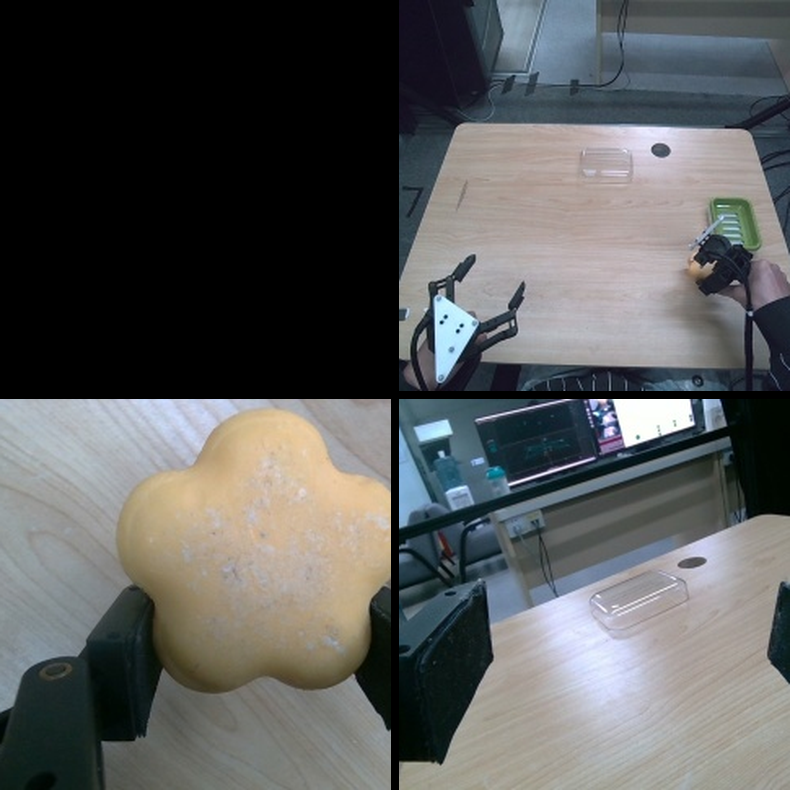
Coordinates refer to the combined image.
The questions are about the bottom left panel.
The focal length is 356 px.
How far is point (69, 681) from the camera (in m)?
0.063
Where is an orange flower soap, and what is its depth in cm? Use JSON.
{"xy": [263, 546], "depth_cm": 7.0}
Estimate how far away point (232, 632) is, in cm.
7.3
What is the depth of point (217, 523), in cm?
6.8
